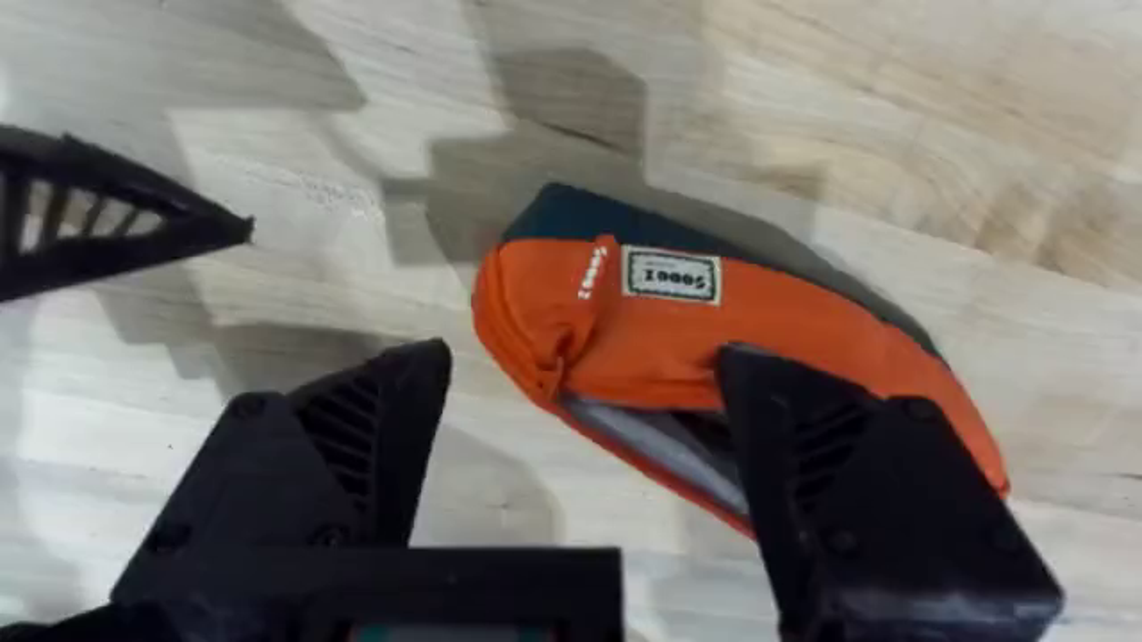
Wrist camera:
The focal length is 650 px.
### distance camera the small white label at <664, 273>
23.8 cm

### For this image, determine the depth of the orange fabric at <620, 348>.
21.3 cm

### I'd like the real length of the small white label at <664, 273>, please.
3.7 cm

